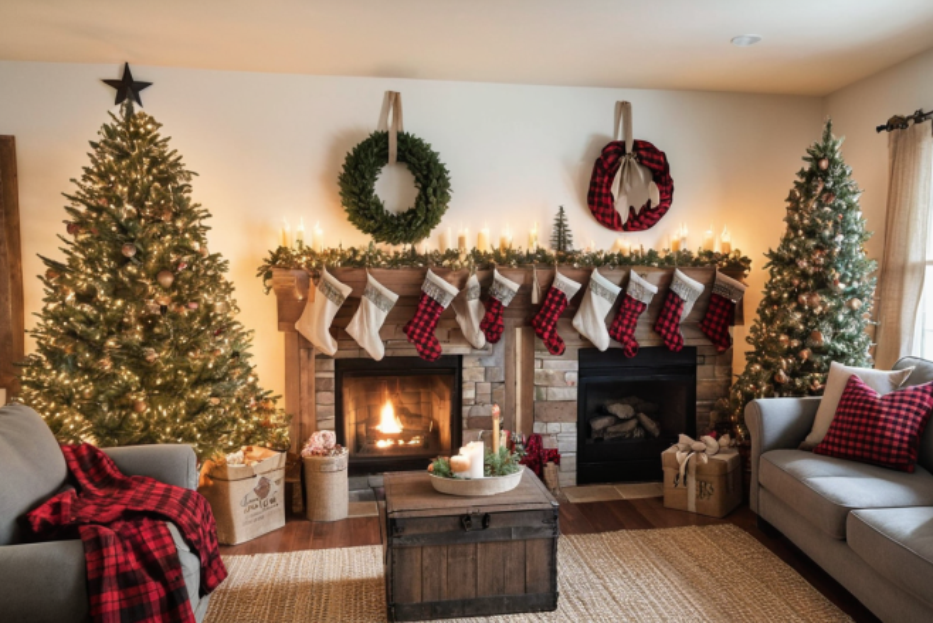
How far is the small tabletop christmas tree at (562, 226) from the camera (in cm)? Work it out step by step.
Endpoints: (562, 205), (562, 253)
Actual span ≈ 30.3 cm
Span in pixels = 253 − 205 = 48 px
Focal length ≈ 730 px
Depth = focal length × actual span / span in pixels = 730 × 30.3 / 48 = 460.8 cm
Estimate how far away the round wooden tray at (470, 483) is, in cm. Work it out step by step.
Endpoints: (430, 482), (521, 479)
Actual span ≈ 35.1 cm
Span in pixels = √((521 − 430)² + (482 − 479)²) = 91 px
Depth = focal length × actual span / span in pixels = 730 × 35.1 / 91 = 281.6 cm
